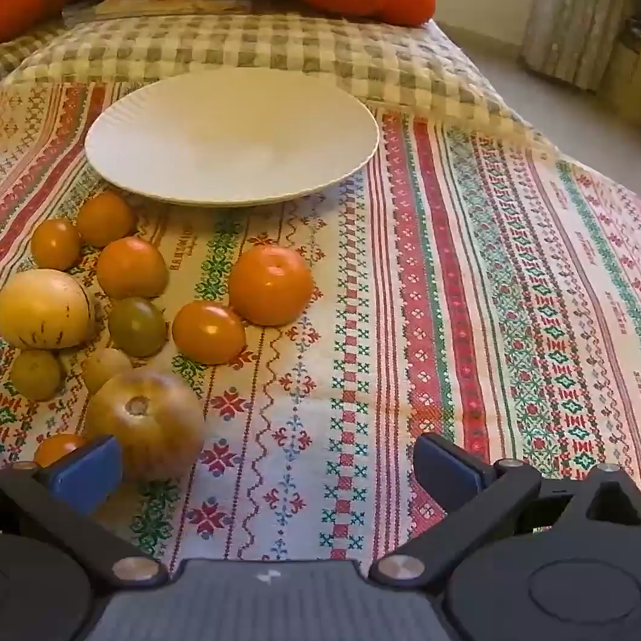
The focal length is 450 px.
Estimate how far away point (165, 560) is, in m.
0.17
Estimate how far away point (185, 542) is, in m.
0.18
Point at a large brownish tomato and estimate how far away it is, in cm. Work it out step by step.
Location: (148, 408)
Edge pixels: (109, 379), (189, 468)
Apparent size = sqrt((189 - 109)^2 + (468 - 379)^2) = 120 px
Actual size ≈ 5.0 cm
Distance = focal length * actual size / apparent size = 450 * 5.0 / 120 = 18.8 cm
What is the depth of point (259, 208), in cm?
30.0
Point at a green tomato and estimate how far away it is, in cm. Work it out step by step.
Location: (138, 329)
Edge pixels: (137, 297), (137, 357)
Apparent size = 357 - 297 = 60 px
Actual size ≈ 3.0 cm
Distance = focal length * actual size / apparent size = 450 * 3.0 / 60 = 22.5 cm
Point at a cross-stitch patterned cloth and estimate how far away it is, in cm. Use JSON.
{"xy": [501, 299], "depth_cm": 26.8}
